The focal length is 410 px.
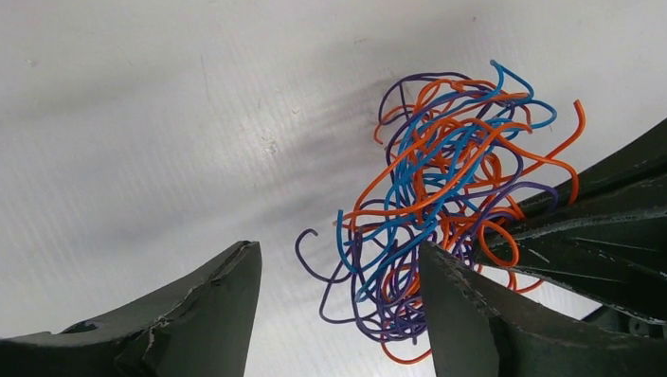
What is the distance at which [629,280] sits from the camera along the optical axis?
6.66 inches

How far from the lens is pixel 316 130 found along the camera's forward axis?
25.5cm

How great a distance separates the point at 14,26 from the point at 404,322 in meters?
0.23

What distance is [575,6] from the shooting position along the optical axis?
12.36 inches

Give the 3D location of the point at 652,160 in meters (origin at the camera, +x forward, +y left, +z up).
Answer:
(0.149, -0.117, 0.010)

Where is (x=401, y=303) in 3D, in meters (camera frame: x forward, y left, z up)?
(0.182, -0.030, -0.051)

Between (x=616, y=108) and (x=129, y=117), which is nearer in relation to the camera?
(x=129, y=117)

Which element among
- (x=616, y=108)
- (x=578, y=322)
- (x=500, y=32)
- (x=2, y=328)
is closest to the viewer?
(x=578, y=322)

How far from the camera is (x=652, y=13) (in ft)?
1.12

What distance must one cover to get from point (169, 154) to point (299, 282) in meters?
0.11

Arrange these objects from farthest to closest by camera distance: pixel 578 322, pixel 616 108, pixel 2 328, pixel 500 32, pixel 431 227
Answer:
pixel 616 108 → pixel 500 32 → pixel 2 328 → pixel 431 227 → pixel 578 322

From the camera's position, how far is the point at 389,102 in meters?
0.27

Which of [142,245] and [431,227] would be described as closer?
[431,227]

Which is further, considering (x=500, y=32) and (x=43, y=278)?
(x=500, y=32)

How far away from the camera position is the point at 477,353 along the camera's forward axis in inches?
3.32

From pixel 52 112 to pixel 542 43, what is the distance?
31.8 centimetres

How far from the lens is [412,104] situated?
0.902 feet

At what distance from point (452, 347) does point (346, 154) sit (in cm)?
17.2

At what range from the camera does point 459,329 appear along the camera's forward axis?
0.319 feet

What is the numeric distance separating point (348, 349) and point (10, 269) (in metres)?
0.20

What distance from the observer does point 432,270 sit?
5.06 inches

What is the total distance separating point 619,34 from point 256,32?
0.957ft

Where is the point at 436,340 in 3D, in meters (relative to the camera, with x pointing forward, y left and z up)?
(0.123, -0.031, -0.045)
